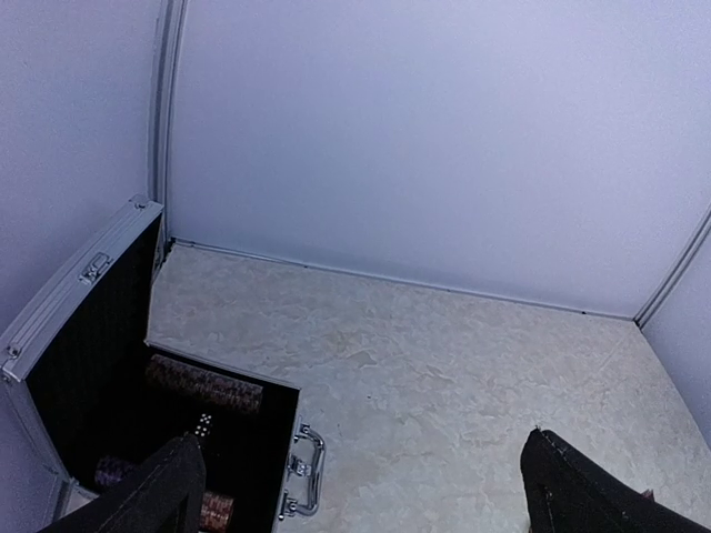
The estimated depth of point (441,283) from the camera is 77.4 cm.
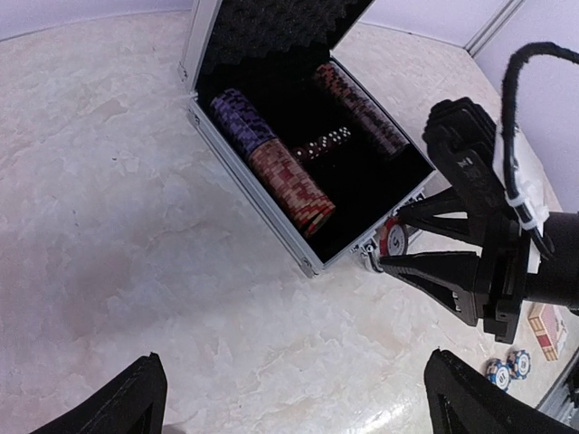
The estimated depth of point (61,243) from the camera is 22.6 cm.
